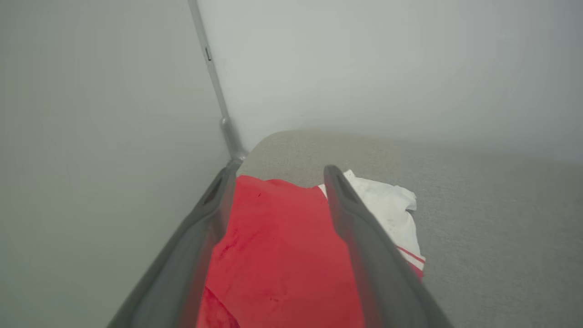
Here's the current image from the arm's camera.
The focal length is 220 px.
Query: Tell me how far it is between the red cloth @ (278,255) and the spot at pixel (325,152).
Result: The distance is about 10 inches.
Query: Tell me how far it is between the grey metal strip @ (218,99) and the spot at pixel (254,184).
Result: The distance is about 20 inches.
Query: Tell me how far it is between the spot at pixel (525,54) and the spot at pixel (371,238).
Result: The distance is about 24 inches.
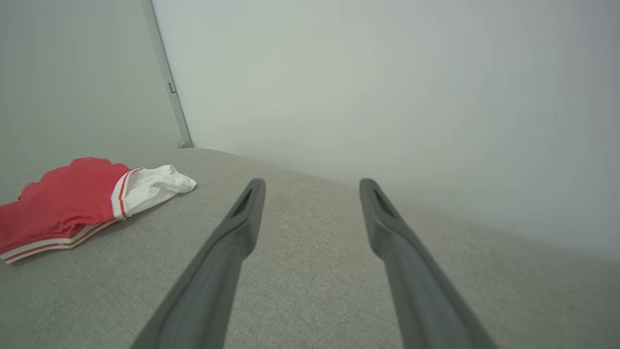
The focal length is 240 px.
Query: Tell me how far it is between the garment @ (63,198) and the spot at pixel (246,216).
Result: The distance is about 16 inches.
Query: Tell me how far it is between the spot at pixel (472,213) and the spot at pixel (95,82).
Result: The distance is about 41 inches.
Query: Tell me how far it is between the spot at pixel (377,210) and the spot at pixel (401,199).
Result: The distance is about 20 inches.
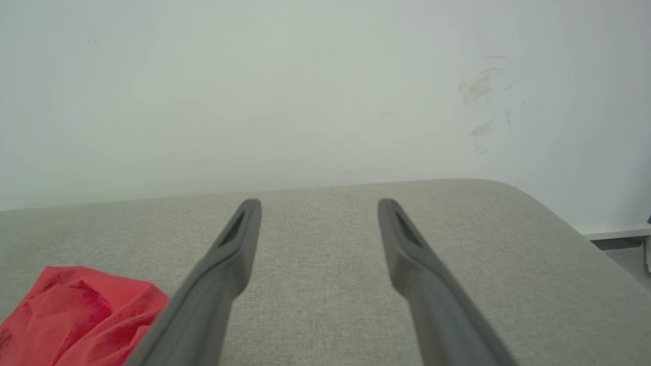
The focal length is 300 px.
Query: Tell me how far it is between the scuffed white wall @ (292,67) and the spot at pixel (75,213).
Result: The distance is about 18 inches.
Query: Tell me how far it is between the spot at pixel (92,7) and the spot at pixel (39,238).
Result: The distance is about 16 inches.
Query: Tell me how far it is between the spot at pixel (143,82) and the spot at pixel (56,236).
Result: The distance is about 13 inches.
